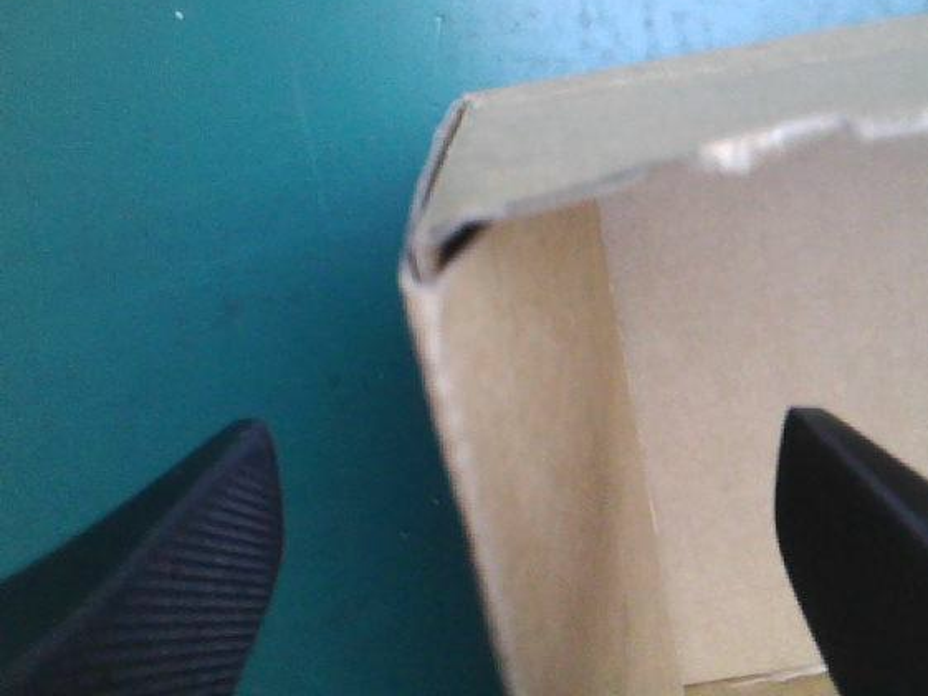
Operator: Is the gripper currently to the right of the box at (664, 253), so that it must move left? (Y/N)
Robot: N
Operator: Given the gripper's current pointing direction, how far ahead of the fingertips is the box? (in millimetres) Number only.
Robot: 105
